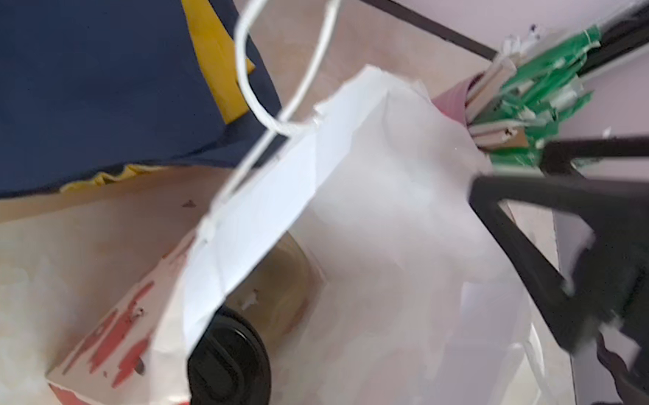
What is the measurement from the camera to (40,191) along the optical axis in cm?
32.9

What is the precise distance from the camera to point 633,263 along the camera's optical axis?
0.575 ft

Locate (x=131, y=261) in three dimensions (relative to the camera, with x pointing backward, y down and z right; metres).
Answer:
(-0.404, 0.047, -0.165)

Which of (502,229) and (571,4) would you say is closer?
(502,229)

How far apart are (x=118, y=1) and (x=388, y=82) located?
27.0 centimetres

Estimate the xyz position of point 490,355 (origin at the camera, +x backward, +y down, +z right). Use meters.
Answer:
(-0.268, 0.077, 0.087)

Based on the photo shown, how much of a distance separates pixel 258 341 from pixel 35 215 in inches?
8.03

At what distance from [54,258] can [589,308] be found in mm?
359

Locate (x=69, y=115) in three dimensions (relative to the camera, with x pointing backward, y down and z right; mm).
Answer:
(-358, -60, -191)

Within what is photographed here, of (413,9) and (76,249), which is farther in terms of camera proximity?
(413,9)

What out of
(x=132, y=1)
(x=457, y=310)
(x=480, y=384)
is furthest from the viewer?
(x=132, y=1)

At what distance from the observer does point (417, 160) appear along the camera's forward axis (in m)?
0.289

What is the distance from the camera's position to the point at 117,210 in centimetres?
40.8

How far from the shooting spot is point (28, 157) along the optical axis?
32.7 centimetres

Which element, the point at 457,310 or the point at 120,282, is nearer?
the point at 457,310

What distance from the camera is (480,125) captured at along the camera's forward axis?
437mm

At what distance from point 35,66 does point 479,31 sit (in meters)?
0.656

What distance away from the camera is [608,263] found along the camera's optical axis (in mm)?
183

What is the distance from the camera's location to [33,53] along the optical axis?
1.183 feet

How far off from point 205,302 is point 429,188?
16.1 cm

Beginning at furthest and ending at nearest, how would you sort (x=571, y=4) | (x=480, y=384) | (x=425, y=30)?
1. (x=571, y=4)
2. (x=425, y=30)
3. (x=480, y=384)

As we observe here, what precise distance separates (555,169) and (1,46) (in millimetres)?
375

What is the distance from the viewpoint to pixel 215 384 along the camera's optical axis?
0.281 metres
